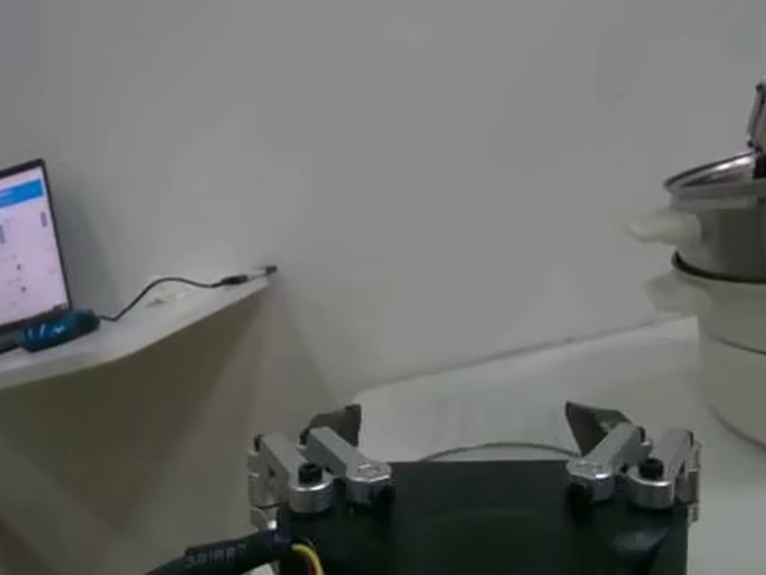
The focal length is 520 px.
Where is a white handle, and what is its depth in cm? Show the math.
Position in the image: (668, 227)
Endpoints: (631, 222), (701, 230)
Apparent size = √((701 − 631)² + (230 − 222)²) = 70 px
Actual size ≈ 5.9 cm
Depth = focal length × actual size / apparent size = 520 × 5.9 / 70 = 43.8 cm
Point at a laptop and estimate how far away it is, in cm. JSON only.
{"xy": [0, 282], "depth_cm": 79.8}
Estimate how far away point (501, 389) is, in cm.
66.0
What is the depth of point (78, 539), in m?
0.957
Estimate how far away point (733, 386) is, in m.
0.414
